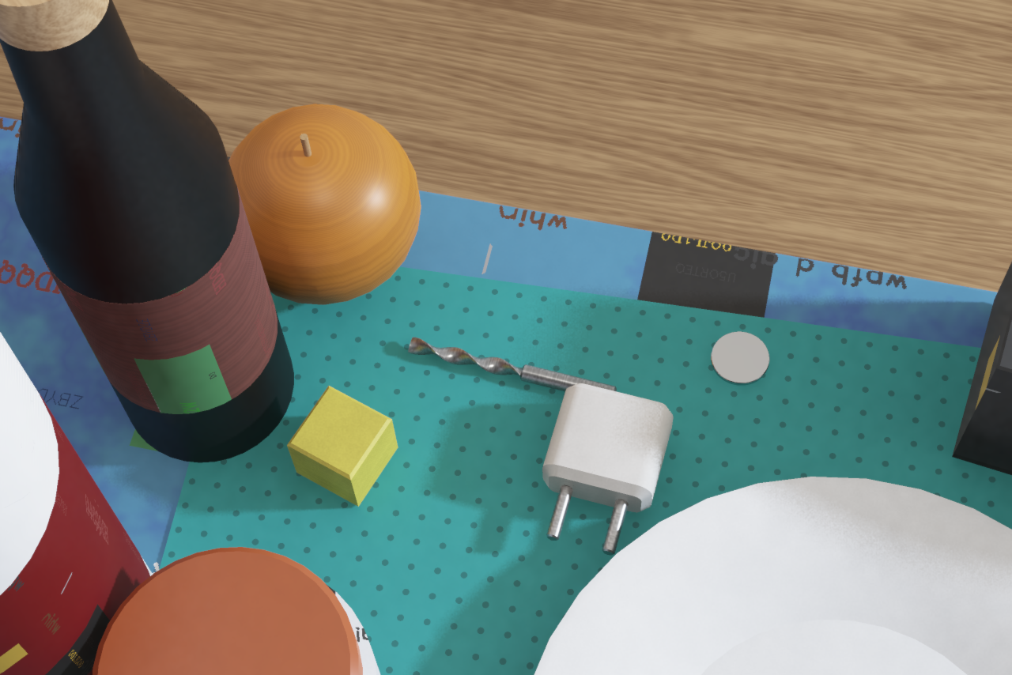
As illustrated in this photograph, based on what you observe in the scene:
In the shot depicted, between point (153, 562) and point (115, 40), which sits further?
point (153, 562)

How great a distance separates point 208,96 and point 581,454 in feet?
4.24

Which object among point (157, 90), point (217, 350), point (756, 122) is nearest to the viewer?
point (157, 90)

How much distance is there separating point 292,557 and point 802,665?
0.17m

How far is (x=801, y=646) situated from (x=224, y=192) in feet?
0.77

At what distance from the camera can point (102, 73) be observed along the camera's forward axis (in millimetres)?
428

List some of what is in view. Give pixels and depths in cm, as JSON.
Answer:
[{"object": "plug", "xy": [606, 454], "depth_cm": 57.1}, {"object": "bottle", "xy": [144, 233], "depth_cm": 46.9}]

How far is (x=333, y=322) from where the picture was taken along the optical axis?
0.62 m

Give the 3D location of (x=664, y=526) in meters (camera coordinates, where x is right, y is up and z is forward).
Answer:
(0.051, -0.061, 0.560)

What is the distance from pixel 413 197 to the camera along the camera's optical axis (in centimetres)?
59.4

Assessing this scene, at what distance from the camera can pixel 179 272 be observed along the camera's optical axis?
48.8 cm

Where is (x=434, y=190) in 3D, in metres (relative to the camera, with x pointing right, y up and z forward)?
(-0.072, 0.147, 1.726)

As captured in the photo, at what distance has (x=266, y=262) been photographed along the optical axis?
22.87 inches

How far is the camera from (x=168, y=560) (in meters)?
0.58

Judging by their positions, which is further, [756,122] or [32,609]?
[756,122]

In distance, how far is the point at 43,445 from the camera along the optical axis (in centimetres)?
41.5

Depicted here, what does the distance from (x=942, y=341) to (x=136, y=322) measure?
282 millimetres

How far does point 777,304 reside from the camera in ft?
2.03
